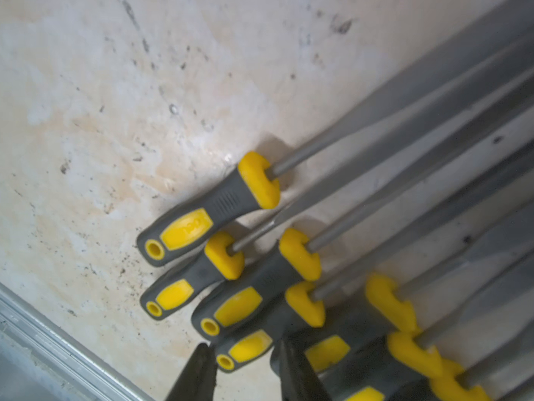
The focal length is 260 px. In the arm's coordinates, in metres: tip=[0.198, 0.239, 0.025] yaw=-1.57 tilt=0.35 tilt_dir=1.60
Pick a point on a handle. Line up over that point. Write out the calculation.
Handle: at (251, 346)
Where the gripper would land: (251, 343)
Offset right in the image ≈ 0.001 m
Offset up in the image ≈ 0.007 m
Image right, in the arm's axes = (cos(yaw), sin(yaw)) = (cos(-1.57), sin(-1.57)) = (0.001, -1.000)
Image up, in the arm's axes = (-sin(yaw), cos(yaw)) = (1.000, 0.001)
Move = offset right × image right + offset up × image up = 0.001 × (0.001, -1.000) + 0.007 × (1.000, 0.001) = (0.007, -0.001) m
New position = tip + move = (0.198, 0.239) + (0.007, -0.001) = (0.205, 0.238) m
Distance to move = √(0.007² + (-0.001)²) = 0.007 m
Already lined up (within 0.02 m)? 0.007 < 0.02, so yes
